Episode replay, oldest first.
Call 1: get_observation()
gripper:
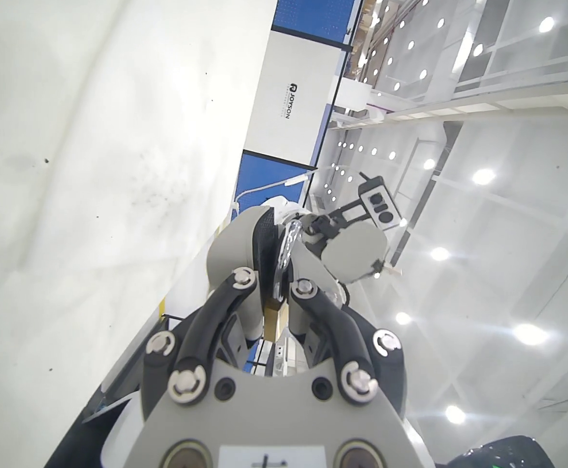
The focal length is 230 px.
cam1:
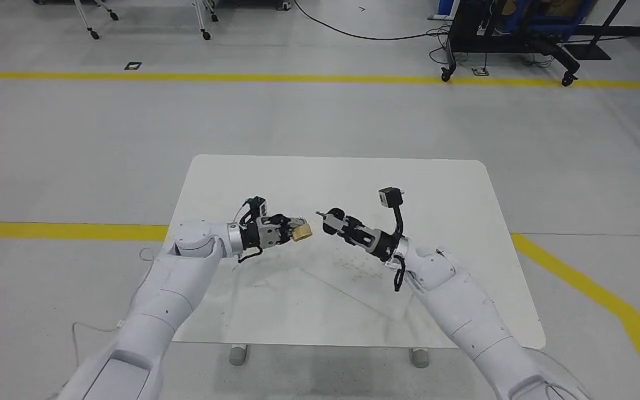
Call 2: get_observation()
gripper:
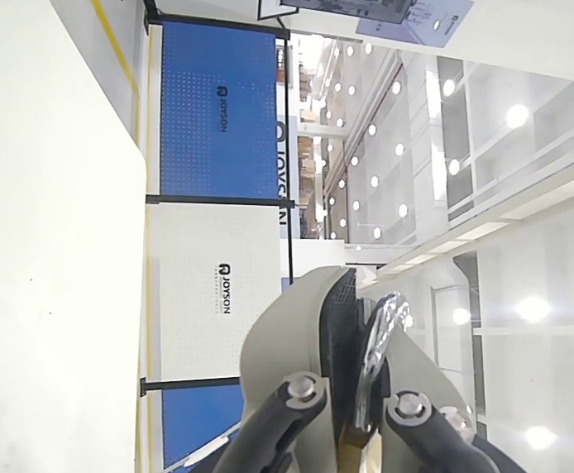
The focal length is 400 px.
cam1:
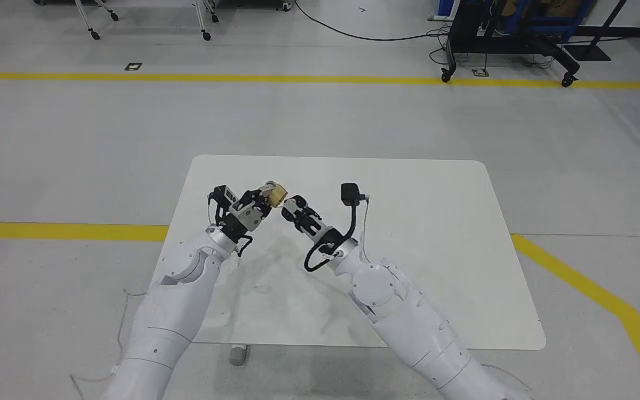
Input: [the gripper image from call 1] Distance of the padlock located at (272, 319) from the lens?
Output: The padlock located at (272, 319) sits about 0.4 ft away.
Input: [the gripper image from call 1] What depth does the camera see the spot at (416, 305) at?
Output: It's roughly 16.4 ft from the lens.
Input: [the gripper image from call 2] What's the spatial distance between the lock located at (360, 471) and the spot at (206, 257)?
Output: Best guess: 10.4 ft.
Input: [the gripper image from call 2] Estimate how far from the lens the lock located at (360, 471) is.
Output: 0.3 ft or so.
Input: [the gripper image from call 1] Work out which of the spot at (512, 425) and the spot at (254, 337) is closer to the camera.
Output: The spot at (254, 337), by the look of it.
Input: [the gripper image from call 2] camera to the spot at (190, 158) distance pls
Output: Looks like 11.0 ft.
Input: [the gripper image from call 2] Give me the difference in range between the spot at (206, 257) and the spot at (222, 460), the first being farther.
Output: 10.2 ft more distance.
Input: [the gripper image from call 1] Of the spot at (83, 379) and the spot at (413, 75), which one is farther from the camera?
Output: The spot at (413, 75), by depth.
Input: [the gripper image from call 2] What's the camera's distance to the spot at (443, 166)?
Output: It's about 18.9 ft away.
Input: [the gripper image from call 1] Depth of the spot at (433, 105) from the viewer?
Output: About 14.7 ft from the camera.
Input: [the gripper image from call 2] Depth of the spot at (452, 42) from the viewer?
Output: Estimated at 11.4 ft.
